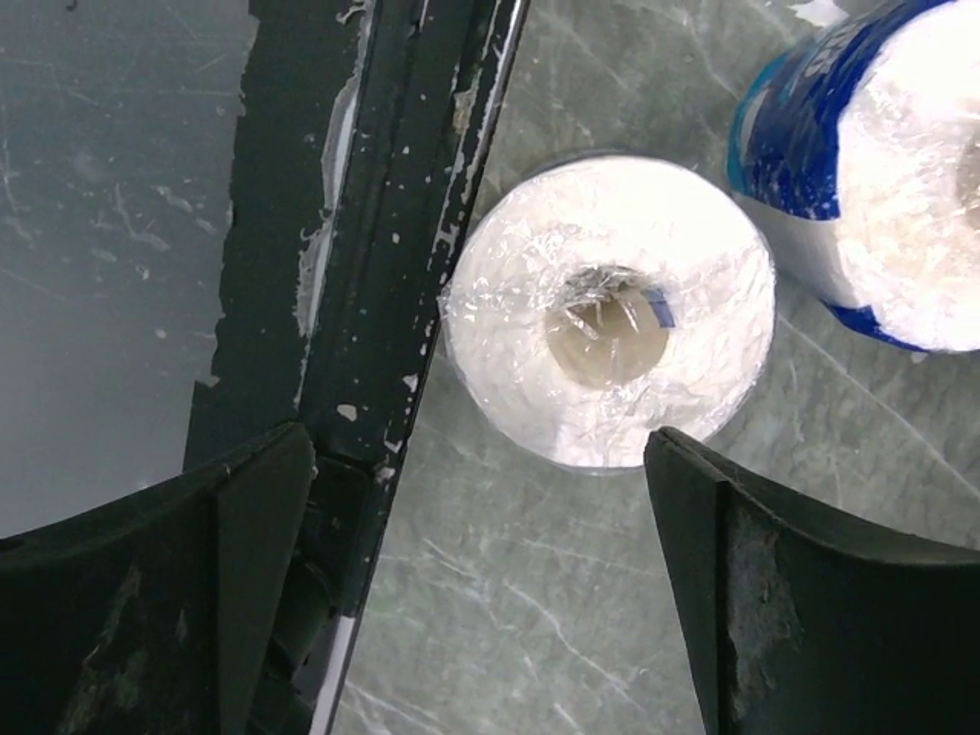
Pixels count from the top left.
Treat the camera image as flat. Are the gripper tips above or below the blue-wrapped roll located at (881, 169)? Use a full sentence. The gripper tips appear below the blue-wrapped roll located at (881, 169) in the camera image.
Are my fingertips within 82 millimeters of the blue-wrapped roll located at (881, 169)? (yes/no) no
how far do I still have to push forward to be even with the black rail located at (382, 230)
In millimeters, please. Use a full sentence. Ignoring sideways offset, the black rail located at (382, 230) is ahead of the fingertips along the gripper's pointing direction by 155 millimeters.
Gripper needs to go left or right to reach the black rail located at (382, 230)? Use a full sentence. To line up with the black rail located at (382, 230), the gripper must shift left.
